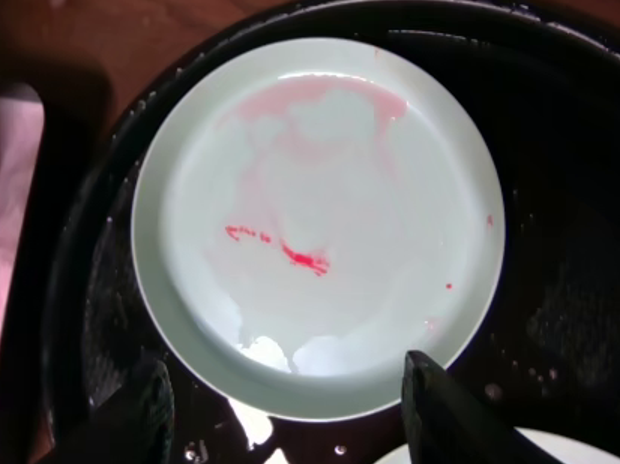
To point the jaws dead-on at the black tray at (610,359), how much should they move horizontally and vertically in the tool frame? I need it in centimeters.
right 14.5, then down 7.1
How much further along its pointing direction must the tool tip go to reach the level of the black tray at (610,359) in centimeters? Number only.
9.3
